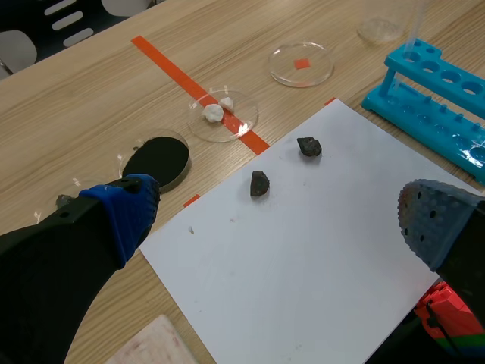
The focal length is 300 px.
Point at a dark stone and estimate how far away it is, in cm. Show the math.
Pixel: (260, 182)
Opposite edges: (258, 196), (261, 172)
Size in pixels = √((261 - 258)² + (196 - 172)²) = 24 px
True size ≈ 2.5 cm
Distance = focal length × true size / size in pixels = 300 × 2.5 / 24 = 31.2 cm
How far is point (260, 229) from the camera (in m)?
0.30
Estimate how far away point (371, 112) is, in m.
0.37
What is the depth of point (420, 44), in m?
0.32
